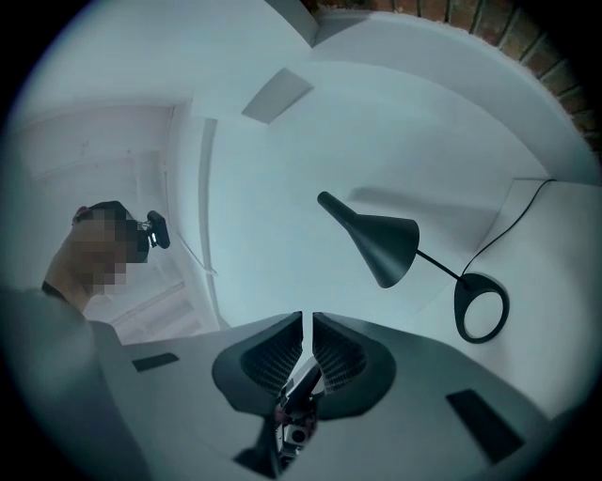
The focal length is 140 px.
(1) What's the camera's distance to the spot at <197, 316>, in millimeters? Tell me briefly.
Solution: Close to 2680 mm.
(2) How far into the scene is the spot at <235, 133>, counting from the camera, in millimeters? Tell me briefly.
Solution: About 550 mm from the camera.
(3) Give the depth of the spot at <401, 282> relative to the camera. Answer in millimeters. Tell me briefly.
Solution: Roughly 408 mm from the viewpoint.
